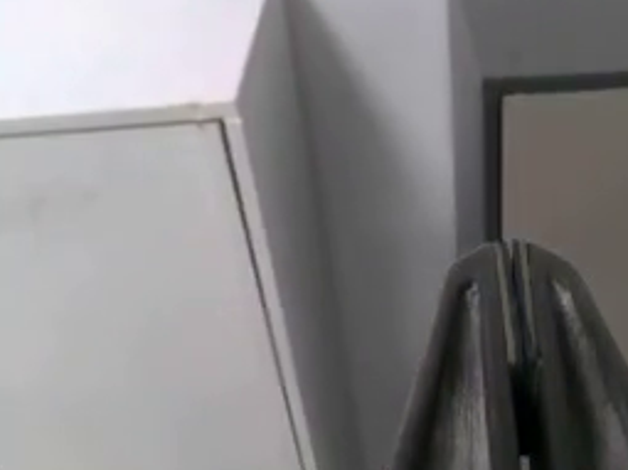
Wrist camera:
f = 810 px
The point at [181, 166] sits fifty-eight centimetres from the camera.
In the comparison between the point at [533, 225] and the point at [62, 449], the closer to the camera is the point at [533, 225].
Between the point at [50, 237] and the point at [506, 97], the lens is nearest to the point at [506, 97].
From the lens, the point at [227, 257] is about sixty-three centimetres away.
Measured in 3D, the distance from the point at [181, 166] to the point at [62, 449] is thirty-seven centimetres.
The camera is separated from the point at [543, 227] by sixty centimetres.
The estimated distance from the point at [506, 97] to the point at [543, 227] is twelve centimetres.
